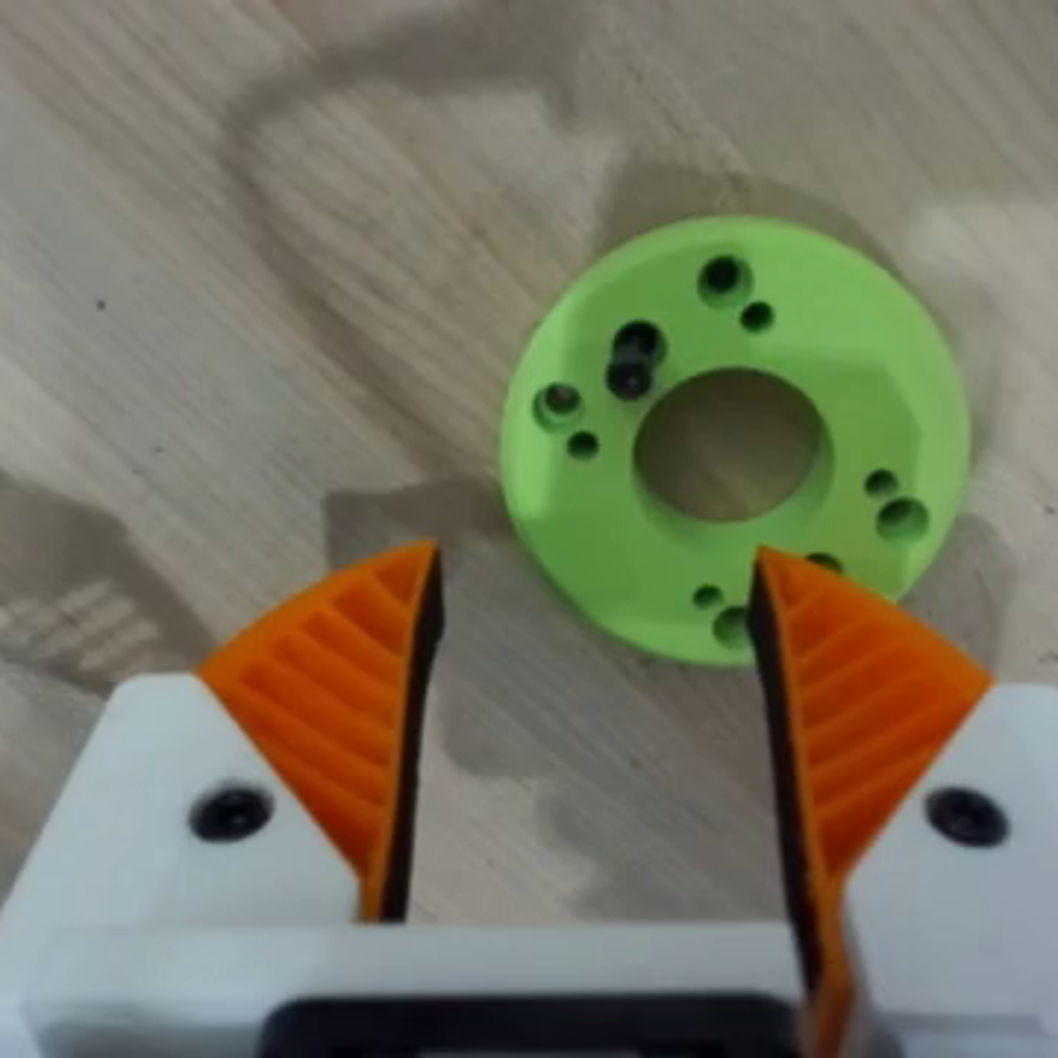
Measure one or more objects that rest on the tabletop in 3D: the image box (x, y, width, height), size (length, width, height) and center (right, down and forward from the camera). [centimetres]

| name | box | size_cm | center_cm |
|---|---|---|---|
| green plastic ring | [500, 217, 470, 447] | [8.5, 8.3, 2.1] | [3.8, -1.9, 21.1] |

